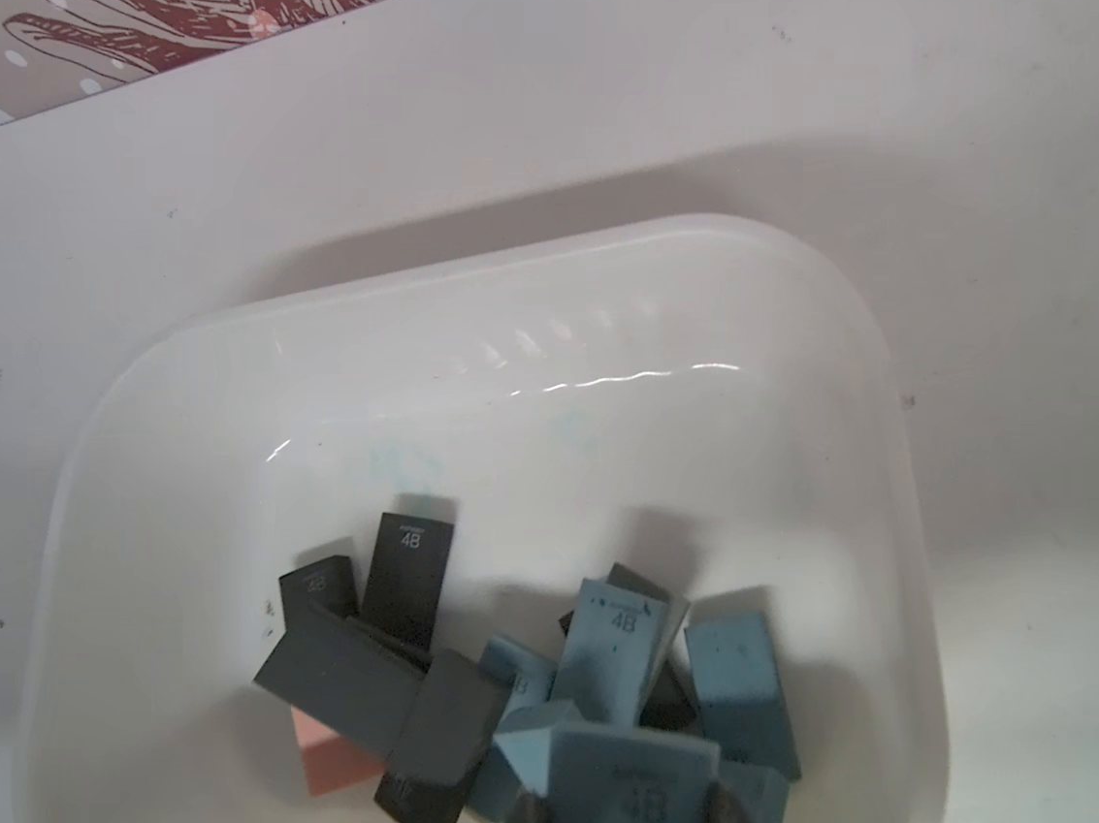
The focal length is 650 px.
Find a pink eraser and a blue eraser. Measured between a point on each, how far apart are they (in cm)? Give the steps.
Pink eraser: at (336, 764), depth ≈ 21.0 cm
Blue eraser: at (729, 643), depth ≈ 19.3 cm
Offset across the image ≈ 13.1 cm
Depth offset = 21.0 − 19.3 = 1.7 cm
Straight-line distance = √(offset across the image² + depth offset²) = √(13.1² + 1.7²) = 13.2 cm
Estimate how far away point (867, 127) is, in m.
0.233
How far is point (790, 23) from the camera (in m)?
0.250
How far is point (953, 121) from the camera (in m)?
0.225
